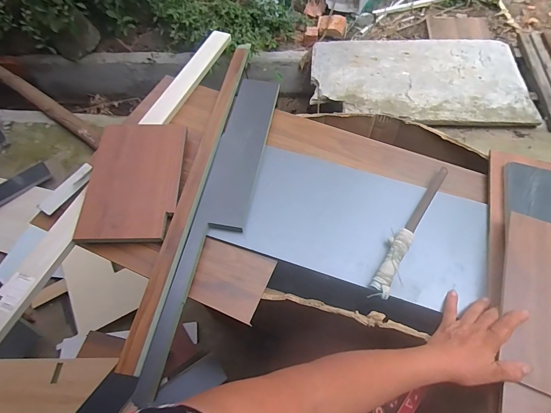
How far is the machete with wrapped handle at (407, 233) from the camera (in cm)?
57.6
